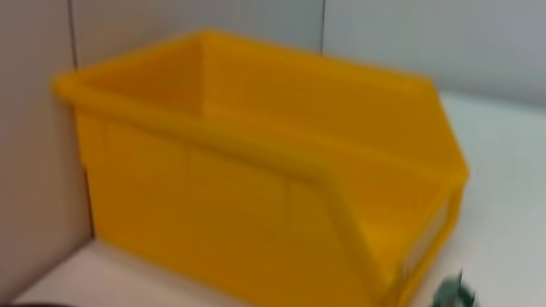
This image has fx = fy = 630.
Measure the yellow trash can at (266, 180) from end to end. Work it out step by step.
True span: about 23.6 cm
Edges: (79, 139), (454, 222)
Span in pixels = sqrt((454 - 79)^2 + (222 - 139)^2) = 384 px
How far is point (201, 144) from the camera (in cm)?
33.0
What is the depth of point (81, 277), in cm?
38.7
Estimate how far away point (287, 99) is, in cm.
44.9
